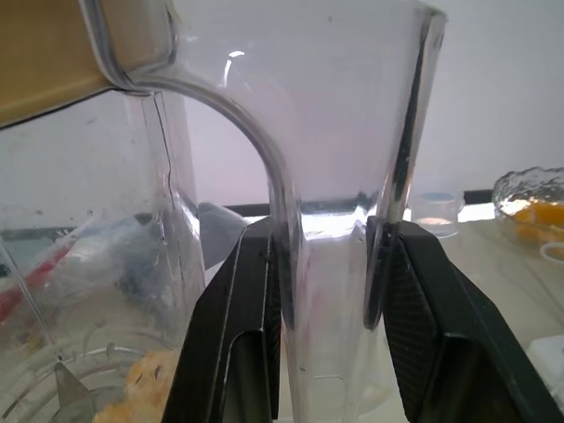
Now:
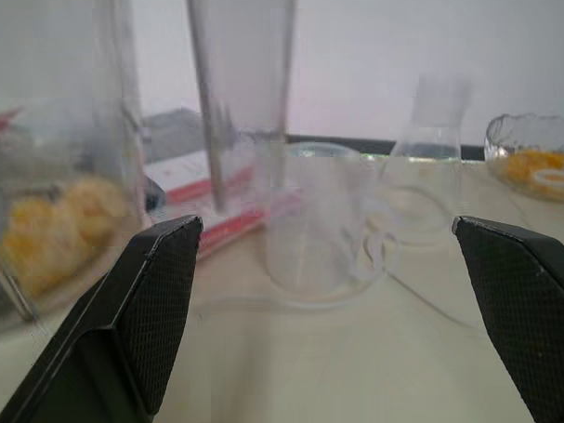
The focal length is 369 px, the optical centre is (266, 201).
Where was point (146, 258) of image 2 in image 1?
on the gripper
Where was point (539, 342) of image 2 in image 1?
on the gripper
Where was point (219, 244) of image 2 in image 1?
hidden
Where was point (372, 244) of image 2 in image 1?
hidden
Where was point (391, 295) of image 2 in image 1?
hidden
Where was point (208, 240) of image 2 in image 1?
hidden
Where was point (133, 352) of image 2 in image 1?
on the gripper
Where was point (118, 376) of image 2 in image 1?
on the gripper
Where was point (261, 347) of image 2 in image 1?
out of view
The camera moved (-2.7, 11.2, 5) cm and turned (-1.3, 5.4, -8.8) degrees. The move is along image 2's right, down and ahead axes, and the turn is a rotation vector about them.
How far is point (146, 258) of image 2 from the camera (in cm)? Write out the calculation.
Same point in image 1: it moves with the camera, so can't triangulate
Estimated depth ≈ 6.8 cm
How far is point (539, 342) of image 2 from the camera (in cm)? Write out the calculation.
Same point in image 1: it moves with the camera, so can't triangulate
Estimated depth ≈ 6.7 cm
